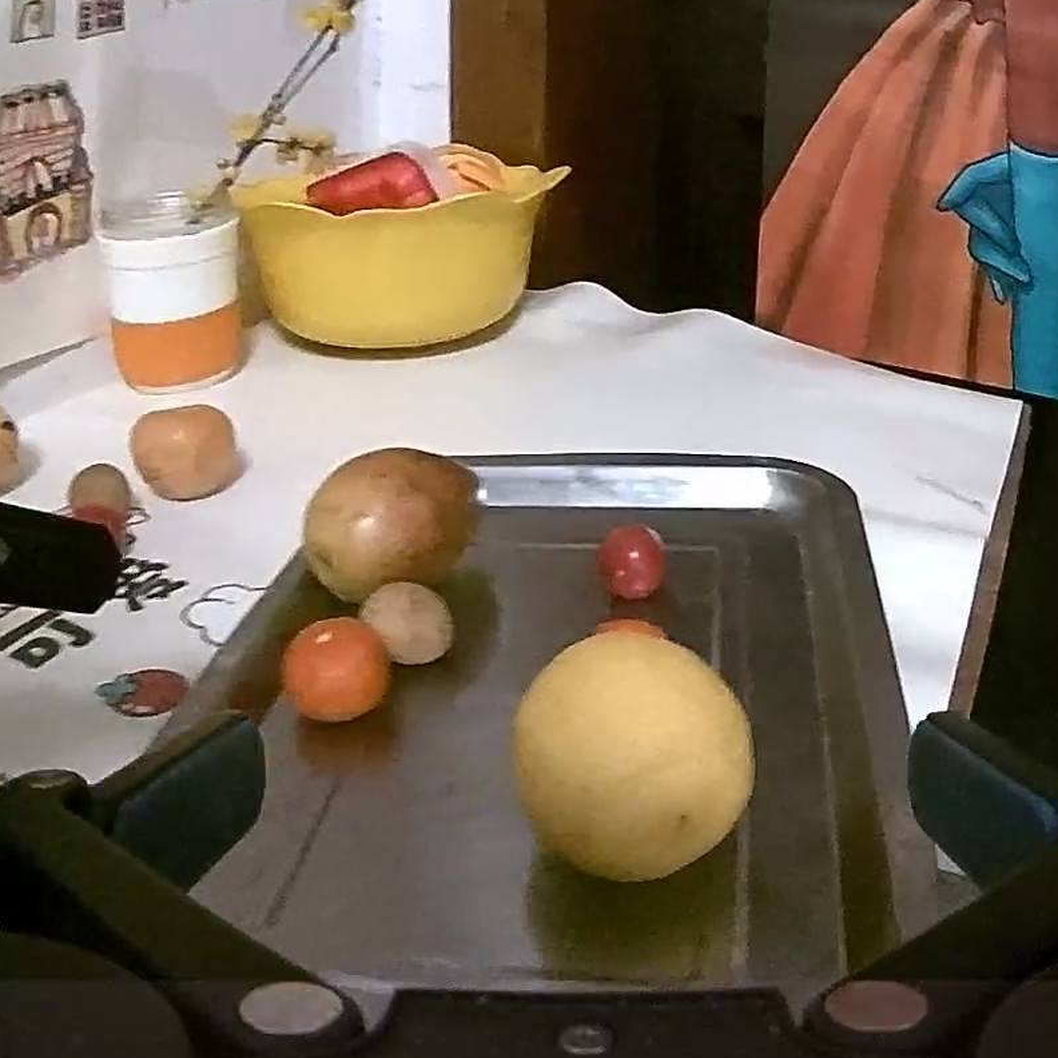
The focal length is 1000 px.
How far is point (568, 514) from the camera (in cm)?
40.3
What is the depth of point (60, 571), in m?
0.17
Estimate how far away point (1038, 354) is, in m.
0.81
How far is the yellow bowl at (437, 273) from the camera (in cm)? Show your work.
True span ≈ 16.4 cm
Edge pixels: (257, 265), (529, 254)
Span in the image = sqrt((529 - 257)^2 + (265 - 254)^2) = 272 px
Distance from the camera = focal length * true span / span in the image = 1000 * 16.4 / 272 = 60.3 cm
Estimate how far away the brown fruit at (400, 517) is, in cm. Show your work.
True span ≈ 6.3 cm
Edge pixels: (303, 542), (476, 498)
Span in the image = sqrt((476 - 303)^2 + (542 - 498)^2) = 179 px
Distance from the camera = focal length * true span / span in the image = 1000 * 6.3 / 179 = 35.2 cm
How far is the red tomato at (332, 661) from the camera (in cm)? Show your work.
True span ≈ 3.0 cm
Edge pixels: (319, 621), (351, 717)
Span in the image = sqrt((351 - 319)^2 + (717 - 621)^2) = 101 px
Distance from the camera = focal length * true span / span in the image = 1000 * 3.0 / 101 = 29.7 cm
